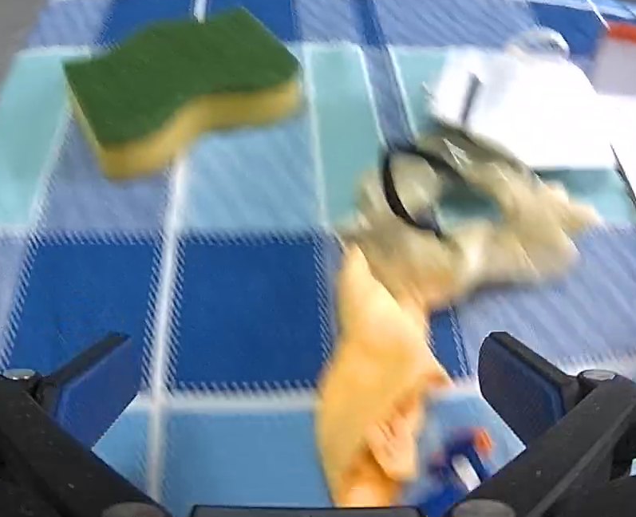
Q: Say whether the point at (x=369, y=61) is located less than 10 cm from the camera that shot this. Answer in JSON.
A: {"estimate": false}
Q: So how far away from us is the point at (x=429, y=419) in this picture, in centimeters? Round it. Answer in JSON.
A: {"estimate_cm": 20}
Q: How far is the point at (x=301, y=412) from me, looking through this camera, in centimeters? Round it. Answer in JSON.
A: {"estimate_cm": 20}
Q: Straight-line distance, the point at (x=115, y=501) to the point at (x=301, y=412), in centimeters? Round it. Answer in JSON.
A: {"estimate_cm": 14}
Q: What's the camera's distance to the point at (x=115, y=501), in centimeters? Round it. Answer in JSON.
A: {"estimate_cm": 6}
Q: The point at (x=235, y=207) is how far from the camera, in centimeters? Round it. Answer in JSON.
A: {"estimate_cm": 25}
